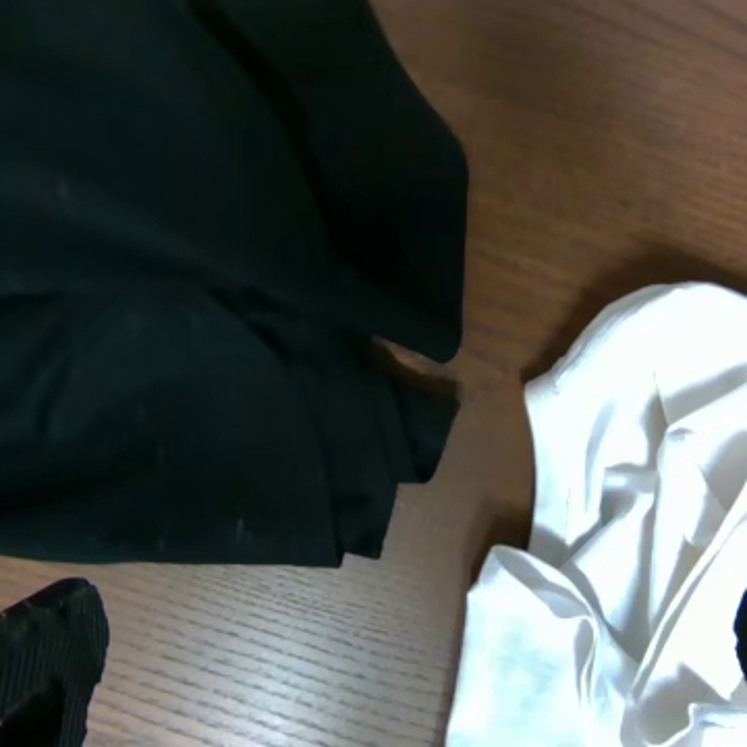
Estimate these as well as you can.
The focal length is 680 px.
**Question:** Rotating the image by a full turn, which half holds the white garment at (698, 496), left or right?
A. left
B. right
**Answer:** B. right

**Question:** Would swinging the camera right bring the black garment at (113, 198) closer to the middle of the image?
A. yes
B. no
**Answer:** B. no

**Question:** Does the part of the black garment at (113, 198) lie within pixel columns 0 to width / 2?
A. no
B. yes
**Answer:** B. yes

